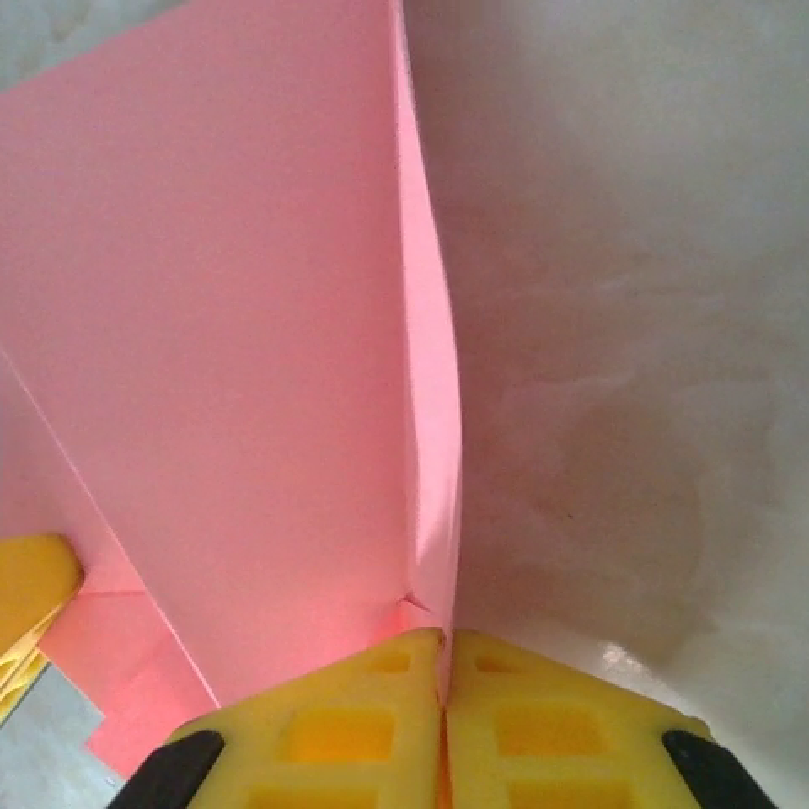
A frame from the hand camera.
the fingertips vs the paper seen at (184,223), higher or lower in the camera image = lower
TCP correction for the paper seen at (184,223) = 4.3 cm left; 5.3 cm up
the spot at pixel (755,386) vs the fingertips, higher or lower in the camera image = higher
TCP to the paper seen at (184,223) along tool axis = 4.3 cm
